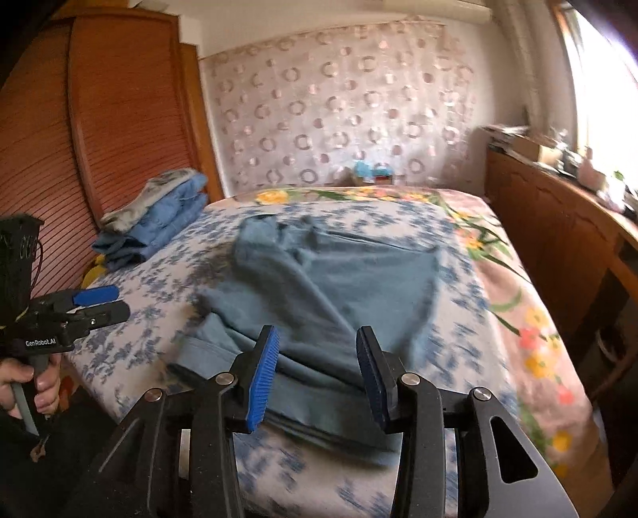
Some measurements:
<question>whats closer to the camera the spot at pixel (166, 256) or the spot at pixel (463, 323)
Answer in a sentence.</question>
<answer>The spot at pixel (463, 323) is closest.</answer>
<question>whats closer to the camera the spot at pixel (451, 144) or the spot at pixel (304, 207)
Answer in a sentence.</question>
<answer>The spot at pixel (304, 207) is closest.</answer>
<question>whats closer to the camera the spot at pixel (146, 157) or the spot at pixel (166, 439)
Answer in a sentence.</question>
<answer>The spot at pixel (166, 439) is closest.</answer>
